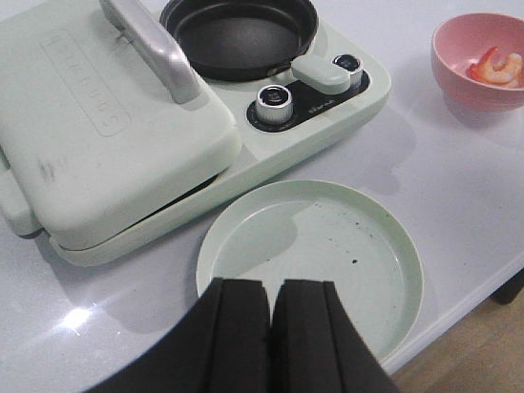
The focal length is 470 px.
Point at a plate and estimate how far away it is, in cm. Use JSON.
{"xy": [302, 229], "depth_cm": 42.5}
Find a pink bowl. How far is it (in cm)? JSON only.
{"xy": [462, 38], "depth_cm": 54.2}
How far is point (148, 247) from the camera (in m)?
0.419
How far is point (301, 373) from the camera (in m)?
0.079
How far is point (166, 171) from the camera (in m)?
0.347
